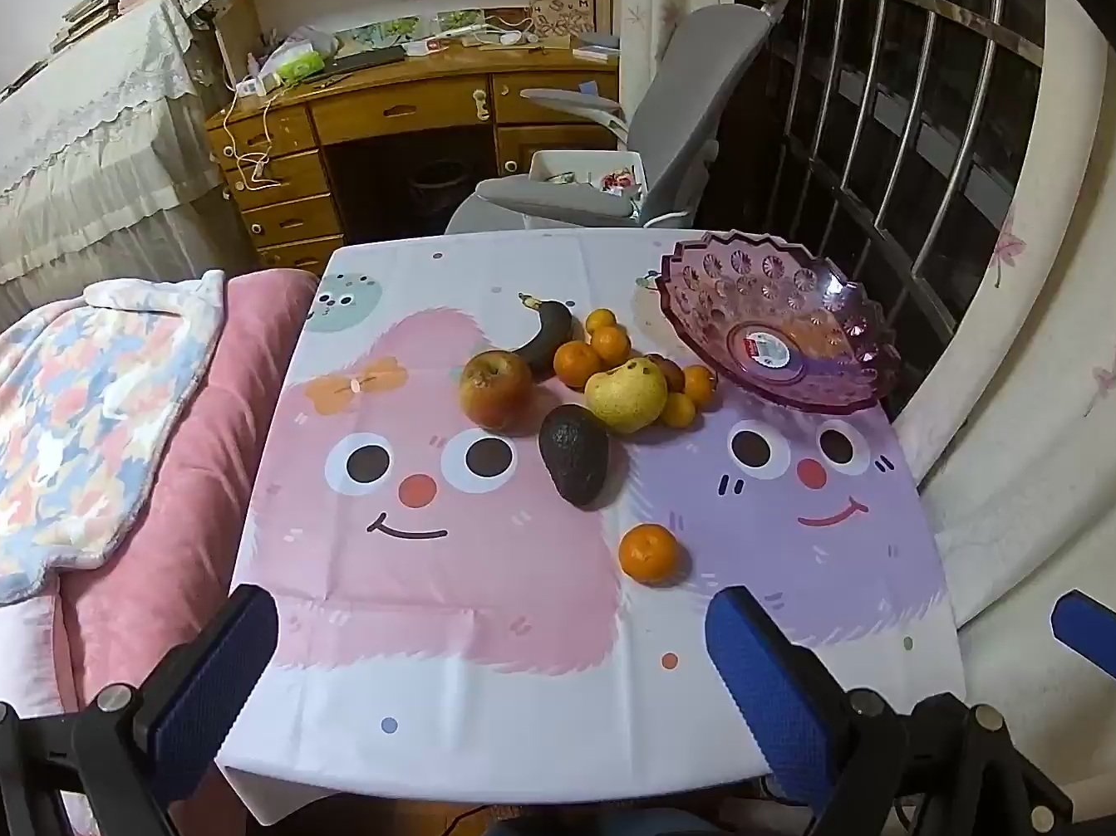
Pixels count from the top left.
- Starting a slow upward pan at the bottom of the picture, which would a viewer see before the other: the yellow pear or the lone mandarin near (x=648, y=554)?
= the lone mandarin
- If the items were numbered upward starting from the bottom of the picture, which of the yellow pear or the lone mandarin near (x=648, y=554) gets the larger number?
= the yellow pear
